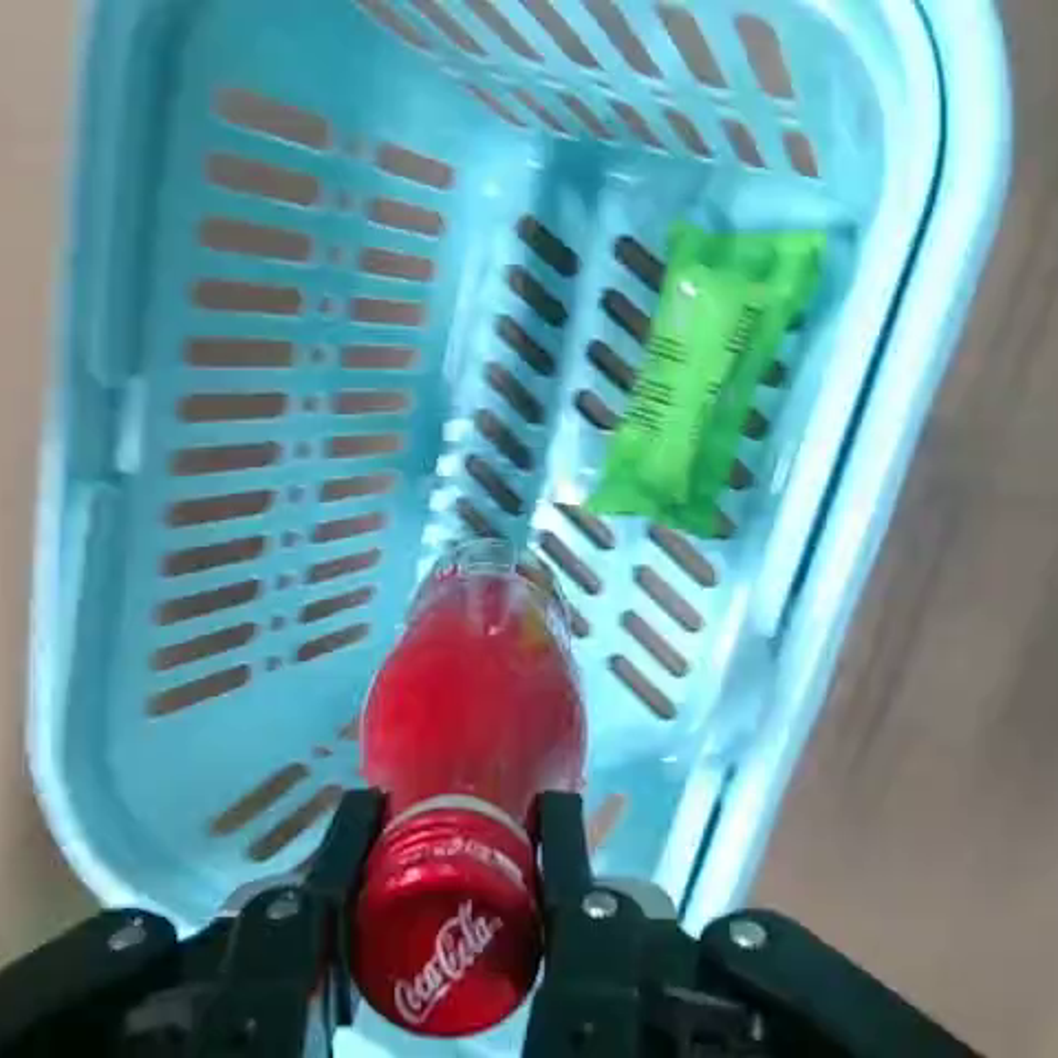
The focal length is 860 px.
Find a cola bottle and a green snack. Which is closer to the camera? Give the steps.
Cola bottle: pixel (468, 730), depth ≈ 15.8 cm
Green snack: pixel (697, 375), depth ≈ 30.9 cm
Comparison: 15.8 < 30.9
Closer to the camera: cola bottle
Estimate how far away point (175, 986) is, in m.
0.100
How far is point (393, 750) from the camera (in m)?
0.158
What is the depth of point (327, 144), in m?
0.292
